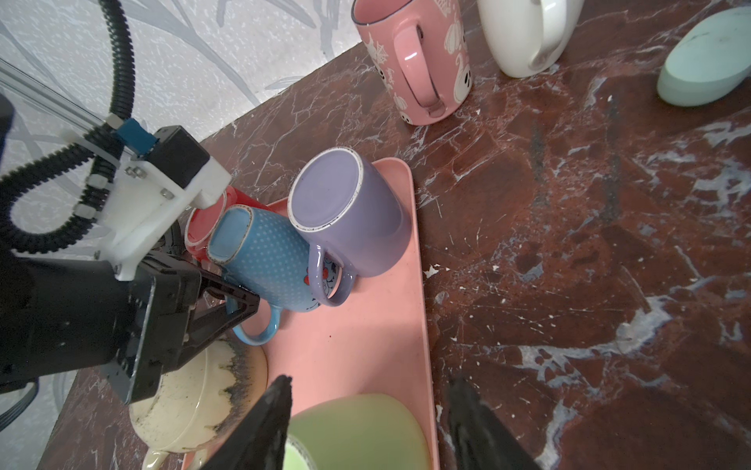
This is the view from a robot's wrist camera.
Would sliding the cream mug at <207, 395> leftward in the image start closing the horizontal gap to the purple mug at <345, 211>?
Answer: no
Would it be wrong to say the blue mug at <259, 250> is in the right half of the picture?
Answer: yes
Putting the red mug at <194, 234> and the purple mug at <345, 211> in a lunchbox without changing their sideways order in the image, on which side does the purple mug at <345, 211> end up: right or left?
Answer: right
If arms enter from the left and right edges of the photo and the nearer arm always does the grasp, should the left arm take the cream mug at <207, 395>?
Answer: yes
